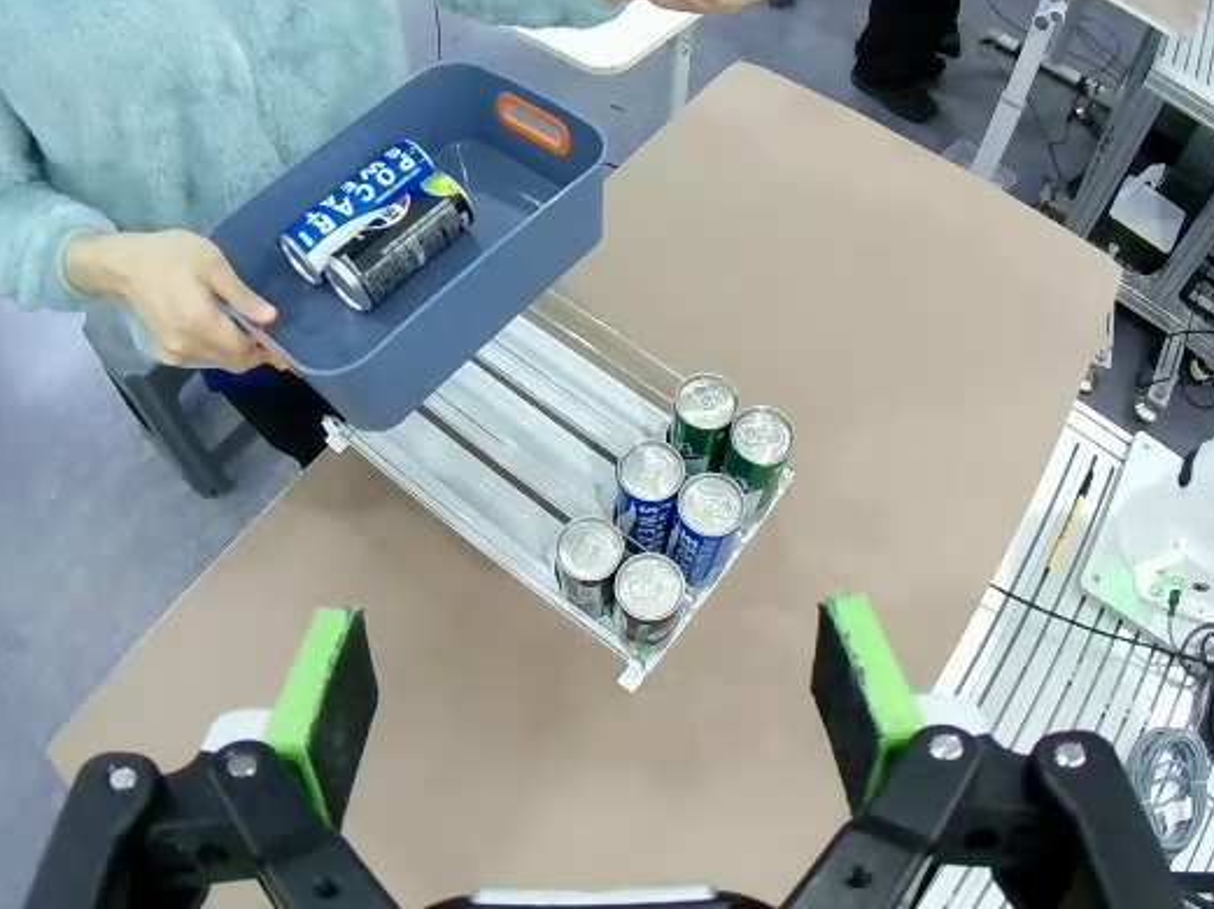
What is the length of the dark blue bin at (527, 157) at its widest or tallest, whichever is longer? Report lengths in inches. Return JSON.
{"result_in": 12}

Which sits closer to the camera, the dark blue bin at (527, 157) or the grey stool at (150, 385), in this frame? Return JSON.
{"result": "dark blue bin"}

